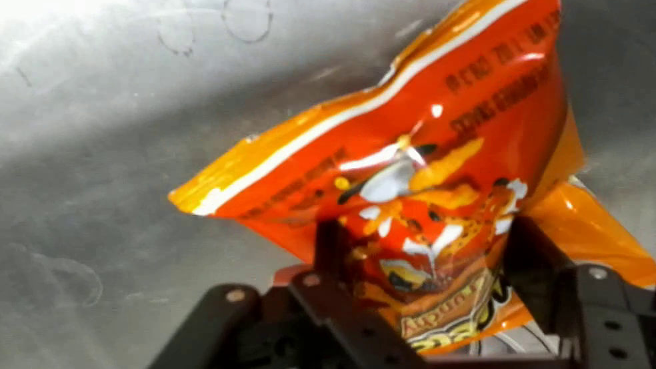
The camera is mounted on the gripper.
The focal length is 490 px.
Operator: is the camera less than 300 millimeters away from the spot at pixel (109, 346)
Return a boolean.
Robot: True
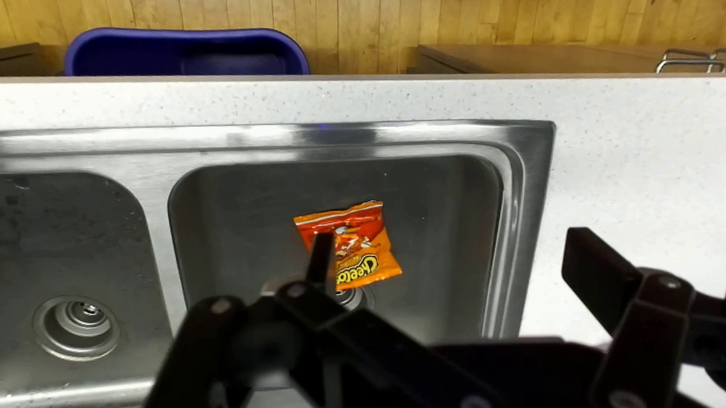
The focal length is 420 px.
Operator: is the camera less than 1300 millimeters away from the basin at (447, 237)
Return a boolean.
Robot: True
